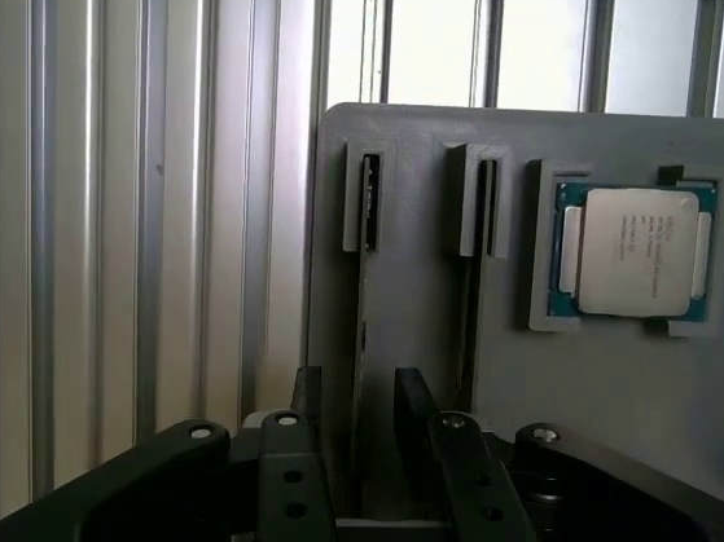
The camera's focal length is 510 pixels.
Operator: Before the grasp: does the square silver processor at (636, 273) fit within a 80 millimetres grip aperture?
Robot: Yes
